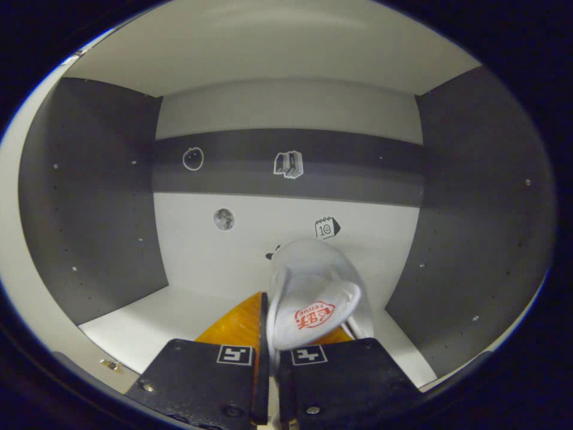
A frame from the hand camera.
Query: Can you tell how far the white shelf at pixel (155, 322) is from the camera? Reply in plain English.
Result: Maybe 8.6 inches.
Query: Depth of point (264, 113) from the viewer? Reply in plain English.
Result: Maybe 10.6 inches.
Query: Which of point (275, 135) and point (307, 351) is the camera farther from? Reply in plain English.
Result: It would be point (275, 135).
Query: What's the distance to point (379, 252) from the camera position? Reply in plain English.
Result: Depth: 12.0 inches.
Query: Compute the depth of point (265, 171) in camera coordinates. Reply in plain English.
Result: Maybe 11.5 inches.
